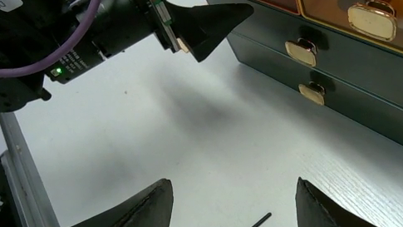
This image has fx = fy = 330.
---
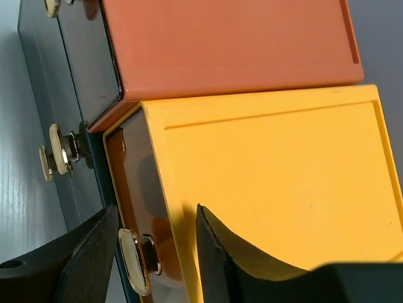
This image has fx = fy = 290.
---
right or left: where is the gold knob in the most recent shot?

Left.

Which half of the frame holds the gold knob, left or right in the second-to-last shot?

Right.

